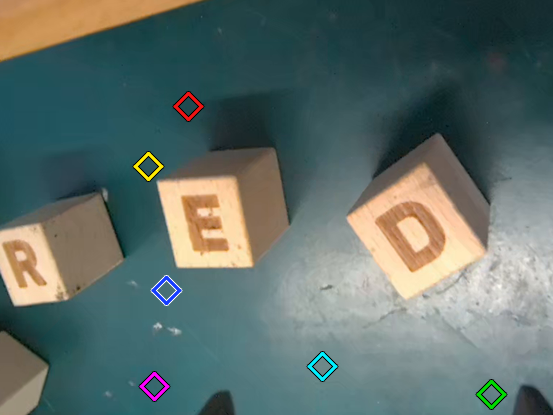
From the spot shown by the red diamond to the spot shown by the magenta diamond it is 12.6cm.
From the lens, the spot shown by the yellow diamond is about 20.8cm away.
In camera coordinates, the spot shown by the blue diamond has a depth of 22.4cm.
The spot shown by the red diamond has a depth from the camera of 19.1cm.
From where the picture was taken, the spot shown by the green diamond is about 17.4cm away.
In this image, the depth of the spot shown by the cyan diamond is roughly 20.2cm.
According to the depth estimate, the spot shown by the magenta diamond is 24.6cm from the camera.
